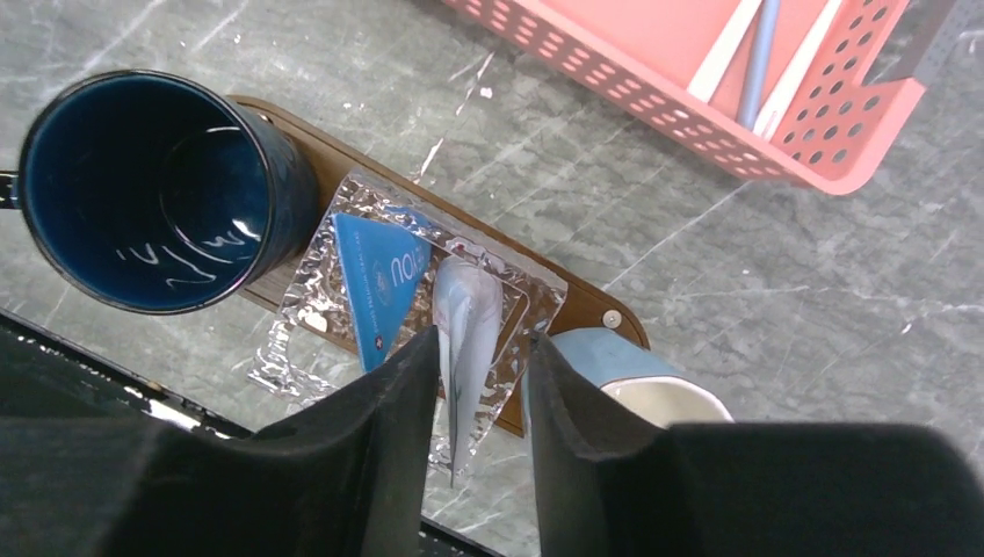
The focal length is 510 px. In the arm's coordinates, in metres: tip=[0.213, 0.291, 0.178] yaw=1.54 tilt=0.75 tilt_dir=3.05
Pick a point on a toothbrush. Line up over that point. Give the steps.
Toothbrush: pixel (753, 87)
Going straight down, the gripper lands at: (480, 323)
Error right in the picture: about 0.164 m
Error up in the picture: about 0.111 m
Picture right, in the arm's axes = (cos(yaw), sin(yaw)) = (cos(1.54), sin(1.54)) = (0.031, 1.000)
Picture up, in the arm's axes = (-sin(yaw), cos(yaw)) = (-1.000, 0.031)
Move = error right * picture right + error up * picture up = 0.164 * (0.031, 1.000) + 0.111 * (-1.000, 0.031) = (-0.106, 0.167) m
New position = tip + move = (0.213, 0.291) + (-0.106, 0.167) = (0.107, 0.458) m
Length of the move = sqrt((-0.106)^2 + 0.167^2) = 0.198 m
Already lined up (within 0.02 m)? 0.198 >= 0.02, so no
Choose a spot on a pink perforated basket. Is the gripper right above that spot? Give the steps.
Pink perforated basket: pixel (653, 28)
Going straight down, the gripper lands at: (480, 323)
Error right in the picture: about 0.106 m
Error up in the picture: about 0.146 m
Picture right, in the arm's axes = (cos(yaw), sin(yaw)) = (cos(1.54), sin(1.54)) = (0.031, 1.000)
Picture up, in the arm's axes = (-sin(yaw), cos(yaw)) = (-1.000, 0.031)
Move = error right * picture right + error up * picture up = 0.106 * (0.031, 1.000) + 0.146 * (-1.000, 0.031) = (-0.143, 0.111) m
New position = tip + move = (0.213, 0.291) + (-0.143, 0.111) = (0.070, 0.402) m
Length of the move = sqrt((-0.143)^2 + 0.111^2) = 0.181 m
Lined up (within 0.02 m)? 0.181 >= 0.02, so no
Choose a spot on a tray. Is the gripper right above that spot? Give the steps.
Tray: pixel (592, 310)
Going straight down, the gripper lands at: (480, 323)
Error right in the picture: about 0.067 m
Error up in the picture: about -0.019 m (measured parallel to the ground, though from here the point appears above the landing spot)
Picture right, in the arm's axes = (cos(yaw), sin(yaw)) = (cos(1.54), sin(1.54)) = (0.031, 1.000)
Picture up, in the arm's axes = (-sin(yaw), cos(yaw)) = (-1.000, 0.031)
Move = error right * picture right + error up * picture up = 0.067 * (0.031, 1.000) + (-0.019) * (-1.000, 0.031) = (0.021, 0.066) m
New position = tip + move = (0.213, 0.291) + (0.021, 0.066) = (0.234, 0.357) m
Length of the move = sqrt(0.021^2 + 0.066^2) = 0.069 m
Lined up (within 0.02 m)? 0.069 >= 0.02, so no
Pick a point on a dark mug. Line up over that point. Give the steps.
Dark mug: pixel (161, 188)
Going straight down, the gripper lands at: (480, 323)
Error right in the picture: about -0.159 m
Error up in the picture: about 0.051 m
Picture right, in the arm's axes = (cos(yaw), sin(yaw)) = (cos(1.54), sin(1.54)) = (0.031, 1.000)
Picture up, in the arm's axes = (-sin(yaw), cos(yaw)) = (-1.000, 0.031)
Move = error right * picture right + error up * picture up = -0.159 * (0.031, 1.000) + 0.051 * (-1.000, 0.031) = (-0.056, -0.157) m
New position = tip + move = (0.213, 0.291) + (-0.056, -0.157) = (0.157, 0.134) m
Length of the move = sqrt((-0.056)^2 + (-0.157)^2) = 0.167 m
Already lined up (within 0.02 m)? 0.167 >= 0.02, so no
